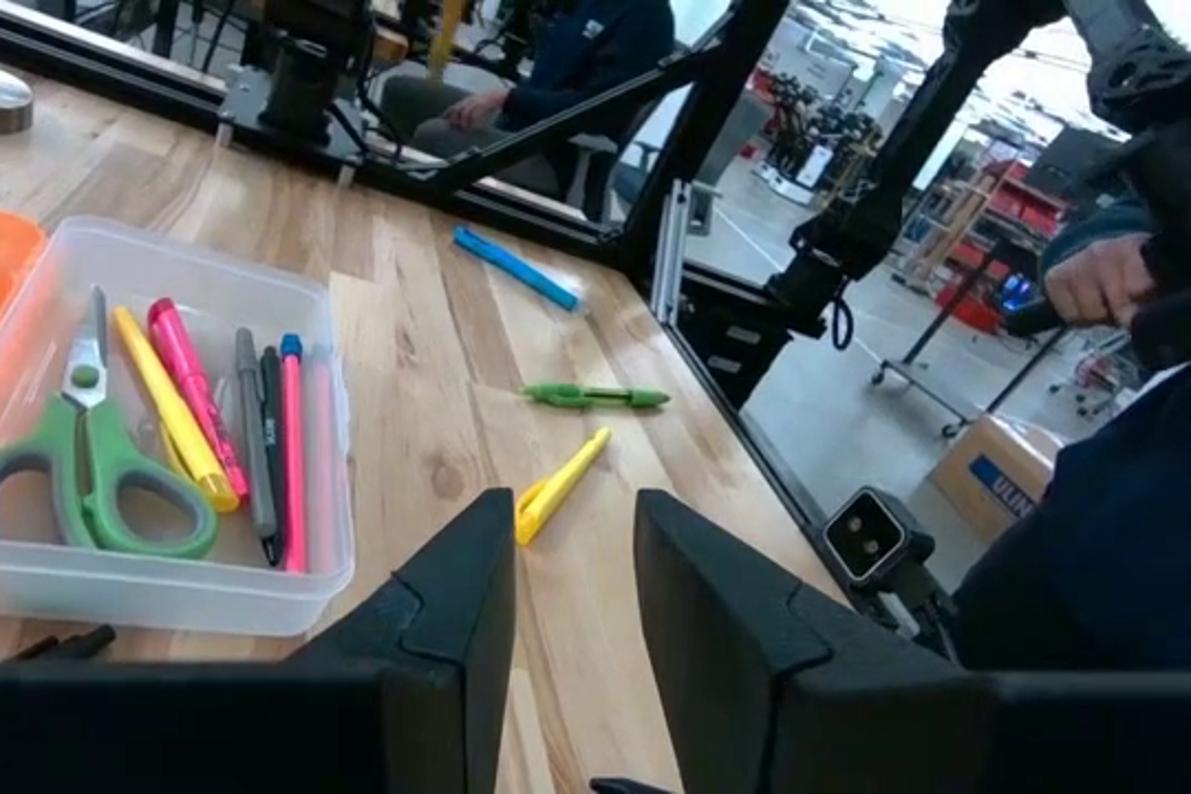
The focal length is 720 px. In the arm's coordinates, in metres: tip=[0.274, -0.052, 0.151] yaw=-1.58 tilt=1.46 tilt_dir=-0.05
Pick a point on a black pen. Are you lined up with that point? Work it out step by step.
Black pen: at (276, 543)
Spot straight below the gripper: below the picture
Error right in the picture ≈ -0.058 m
Error up in the picture ≈ 0.131 m
Picture right, in the arm's axes = (cos(yaw), sin(yaw)) = (cos(-1.58), sin(-1.58)) = (-0.009, -1.000)
Picture up, in the arm's axes = (-sin(yaw), cos(yaw)) = (1.000, -0.009)
Move = error right × picture right + error up × picture up = -0.058 × (-0.009, -1.000) + 0.131 × (1.000, -0.009) = (0.132, 0.057) m
Target = tip + move = (0.274, -0.052) + (0.132, 0.057) = (0.406, 0.005) m
Distance to move = √(0.132² + 0.057²) = 0.144 m
Lined up (within 0.02 m)? 0.144 ≥ 0.02, so no
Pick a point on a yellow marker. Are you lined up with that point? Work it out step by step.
Yellow marker: at (188, 448)
Spot straight below the gripper: below the picture
Error right in the picture ≈ -0.105 m
Error up in the picture ≈ 0.158 m
Picture right, in the arm's axes = (cos(yaw), sin(yaw)) = (cos(-1.58), sin(-1.58)) = (-0.009, -1.000)
Picture up, in the arm's axes = (-sin(yaw), cos(yaw)) = (1.000, -0.009)
Move = error right × picture right + error up × picture up = -0.105 × (-0.009, -1.000) + 0.158 × (1.000, -0.009) = (0.159, 0.104) m
Target = tip + move = (0.274, -0.052) + (0.159, 0.104) = (0.433, 0.052) m
Distance to move = √(0.159² + 0.104²) = 0.190 m
Lined up (within 0.02 m)? 0.190 ≥ 0.02, so no
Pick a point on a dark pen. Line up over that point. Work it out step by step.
Dark pen: at (245, 360)
Spot straight below the gripper: below the picture
Error right in the picture ≈ -0.111 m
Error up in the picture ≈ 0.242 m
Picture right, in the arm's axes = (cos(yaw), sin(yaw)) = (cos(-1.58), sin(-1.58)) = (-0.009, -1.000)
Picture up, in the arm's axes = (-sin(yaw), cos(yaw)) = (1.000, -0.009)
Move = error right × picture right + error up × picture up = -0.111 × (-0.009, -1.000) + 0.242 × (1.000, -0.009) = (0.243, 0.109) m
Target = tip + move = (0.274, -0.052) + (0.243, 0.109) = (0.517, 0.057) m
Distance to move = √(0.243² + 0.109²) = 0.266 m
Lined up before moving (within 0.02 m)? 0.266 ≥ 0.02, so no
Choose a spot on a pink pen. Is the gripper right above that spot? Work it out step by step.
Pink pen: at (173, 345)
Spot straight below the gripper: below the picture
Error right in the picture ≈ -0.140 m
Error up in the picture ≈ 0.222 m
Picture right, in the arm's axes = (cos(yaw), sin(yaw)) = (cos(-1.58), sin(-1.58)) = (-0.009, -1.000)
Picture up, in the arm's axes = (-sin(yaw), cos(yaw)) = (1.000, -0.009)
Move = error right × picture right + error up × picture up = -0.140 × (-0.009, -1.000) + 0.222 × (1.000, -0.009) = (0.223, 0.138) m
Target = tip + move = (0.274, -0.052) + (0.223, 0.138) = (0.497, 0.086) m
Distance to move = √(0.223² + 0.138²) = 0.262 m
Lined up (within 0.02 m)? 0.262 ≥ 0.02, so no
